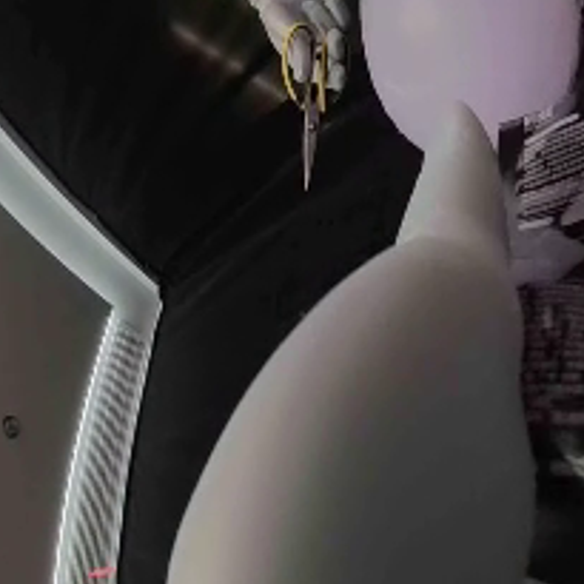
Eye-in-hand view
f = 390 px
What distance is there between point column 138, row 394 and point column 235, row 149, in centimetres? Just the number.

86.5

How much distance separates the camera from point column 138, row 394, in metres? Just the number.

1.587

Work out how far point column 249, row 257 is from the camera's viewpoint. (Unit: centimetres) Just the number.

145.3

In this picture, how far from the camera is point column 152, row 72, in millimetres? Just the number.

1330

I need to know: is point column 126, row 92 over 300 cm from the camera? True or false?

False

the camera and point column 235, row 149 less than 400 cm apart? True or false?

True

